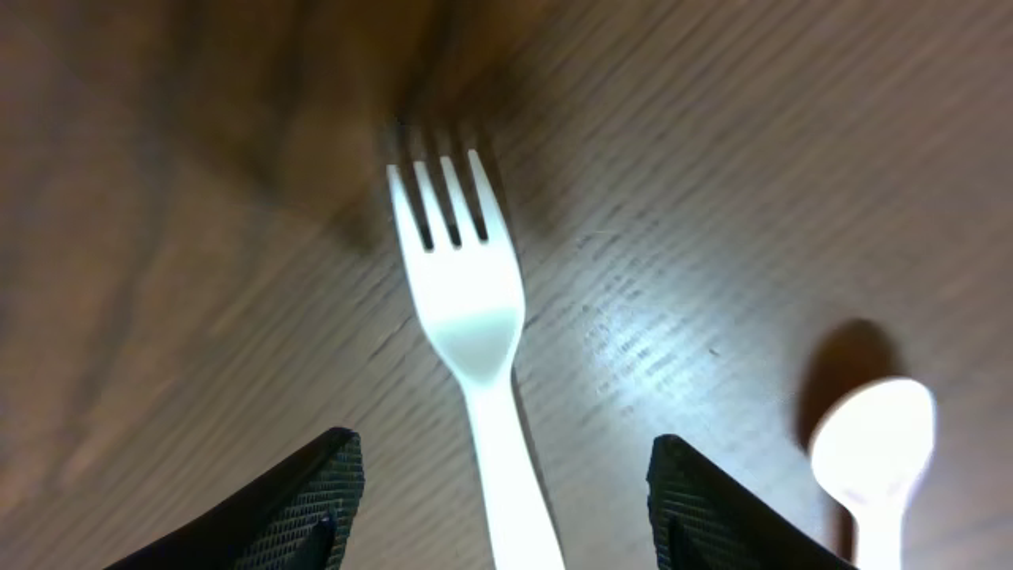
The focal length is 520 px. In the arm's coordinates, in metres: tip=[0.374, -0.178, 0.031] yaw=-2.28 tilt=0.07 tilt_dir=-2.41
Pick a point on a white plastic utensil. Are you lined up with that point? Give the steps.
White plastic utensil: pixel (874, 437)
Spot straight below the gripper: (492, 362)
Gap right in the picture ≈ 0.106 m
Gap up in the picture ≈ -0.027 m
Picture right, in the arm's axes = (cos(yaw), sin(yaw)) = (cos(-2.28), sin(-2.28)) = (-0.651, -0.759)
Picture up, in the arm's axes = (-sin(yaw), cos(yaw)) = (0.759, -0.651)
Move = gap right × picture right + gap up × picture up = 0.106 × (-0.651, -0.759) + (-0.027) × (0.759, -0.651) = (-0.089, -0.063) m
Goal = tip + move = (0.374, -0.178) + (-0.089, -0.063) = (0.285, -0.241) m
Length of the move = √((-0.089)² + (-0.063)²) = 0.109 m
Lined up (within 0.02 m)? 0.109 ≥ 0.02, so no
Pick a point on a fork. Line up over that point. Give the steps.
Fork: pixel (466, 285)
Spot straight below the gripper: (492, 362)
Gap right in the picture ≈ -0.006 m
Gap up in the picture ≈ 0.021 m
Picture right, in the arm's axes = (cos(yaw), sin(yaw)) = (cos(-2.28), sin(-2.28)) = (-0.651, -0.759)
Picture up, in the arm's axes = (-sin(yaw), cos(yaw)) = (0.759, -0.651)
Move = gap right × picture right + gap up × picture up = -0.006 × (-0.651, -0.759) + 0.021 × (0.759, -0.651) = (0.020, -0.009) m
Goal = tip + move = (0.374, -0.178) + (0.020, -0.009) = (0.394, -0.187) m
Length of the move = √(0.020² + (-0.009)²) = 0.022 m
Lined up before the move (within 0.02 m)? 0.022 ≥ 0.02, so no
